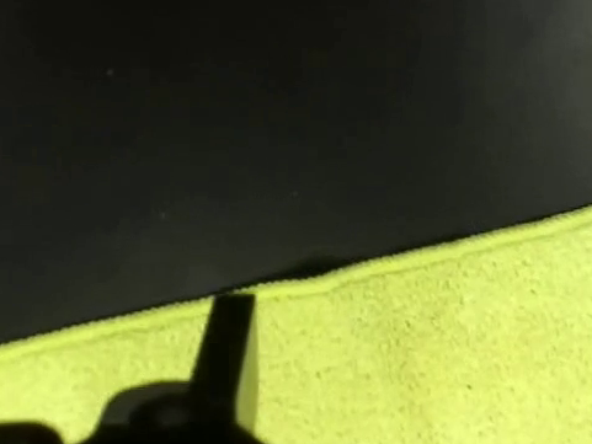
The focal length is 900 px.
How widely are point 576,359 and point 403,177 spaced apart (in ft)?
0.349

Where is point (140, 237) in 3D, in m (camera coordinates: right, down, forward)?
(-0.051, 0.005, 0.302)

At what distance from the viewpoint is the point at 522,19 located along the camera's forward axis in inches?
11.13

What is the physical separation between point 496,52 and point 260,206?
0.302ft

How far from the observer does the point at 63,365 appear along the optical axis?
0.315m

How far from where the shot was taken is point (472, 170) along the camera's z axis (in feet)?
0.998

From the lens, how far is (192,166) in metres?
0.293

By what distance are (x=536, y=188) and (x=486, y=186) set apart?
0.059ft

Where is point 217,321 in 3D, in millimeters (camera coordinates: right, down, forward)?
(-13, 16, 147)

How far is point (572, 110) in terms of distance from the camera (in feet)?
0.981

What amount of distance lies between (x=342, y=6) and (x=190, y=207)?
3.23 inches

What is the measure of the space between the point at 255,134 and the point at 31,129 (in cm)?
6.9

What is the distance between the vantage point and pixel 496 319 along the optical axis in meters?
0.330

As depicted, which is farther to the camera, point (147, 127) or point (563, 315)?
point (563, 315)

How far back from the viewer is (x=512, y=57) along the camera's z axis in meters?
0.288

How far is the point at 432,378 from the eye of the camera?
1.108 ft

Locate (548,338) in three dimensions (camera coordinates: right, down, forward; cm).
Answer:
(9.5, 4.4, 33.7)

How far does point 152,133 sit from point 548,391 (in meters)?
0.181

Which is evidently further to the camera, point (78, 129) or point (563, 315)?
point (563, 315)

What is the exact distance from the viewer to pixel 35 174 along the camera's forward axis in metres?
0.286
